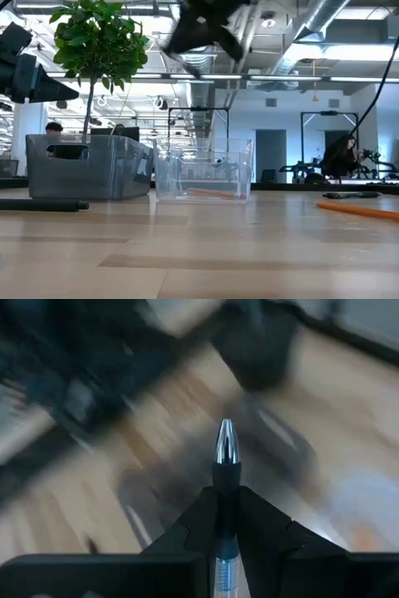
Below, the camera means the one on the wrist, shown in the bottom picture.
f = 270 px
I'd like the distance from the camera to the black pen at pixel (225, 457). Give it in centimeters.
~10.2 centimeters
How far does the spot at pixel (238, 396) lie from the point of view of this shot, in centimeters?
~43.5 centimeters
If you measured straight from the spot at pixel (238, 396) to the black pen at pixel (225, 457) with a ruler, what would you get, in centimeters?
~34.8 centimeters
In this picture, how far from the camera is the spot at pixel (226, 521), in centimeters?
~10.2 centimeters
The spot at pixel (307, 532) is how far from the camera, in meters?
~0.068 meters
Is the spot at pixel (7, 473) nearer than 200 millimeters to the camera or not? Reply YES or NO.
NO
